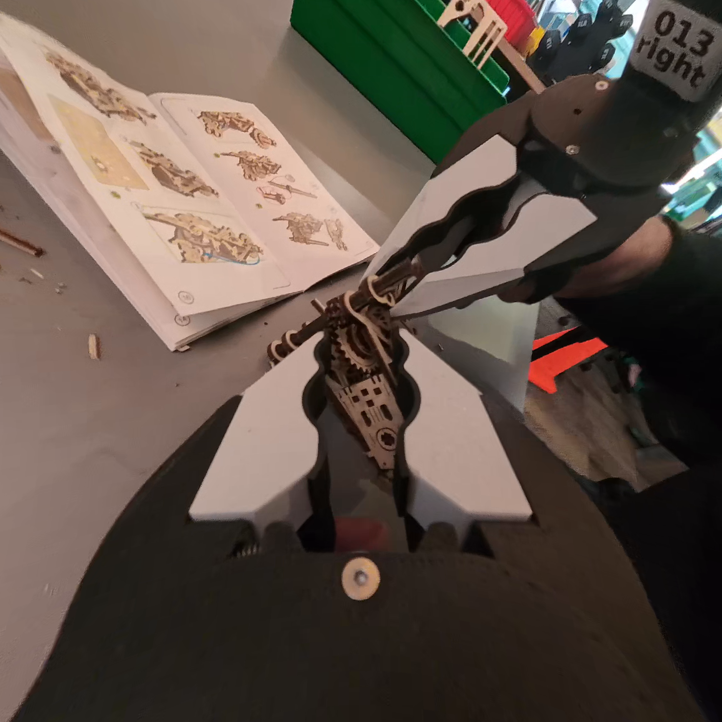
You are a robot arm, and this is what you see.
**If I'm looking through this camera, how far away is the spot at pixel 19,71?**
approx. 12.8 cm

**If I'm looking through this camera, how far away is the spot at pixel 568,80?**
approx. 15.4 cm

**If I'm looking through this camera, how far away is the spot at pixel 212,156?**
approx. 20.9 cm

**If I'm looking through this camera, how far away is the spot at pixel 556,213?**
approx. 13.9 cm

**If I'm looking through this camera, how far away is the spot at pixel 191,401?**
approx. 14.0 cm

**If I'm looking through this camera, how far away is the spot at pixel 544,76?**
approx. 134.0 cm

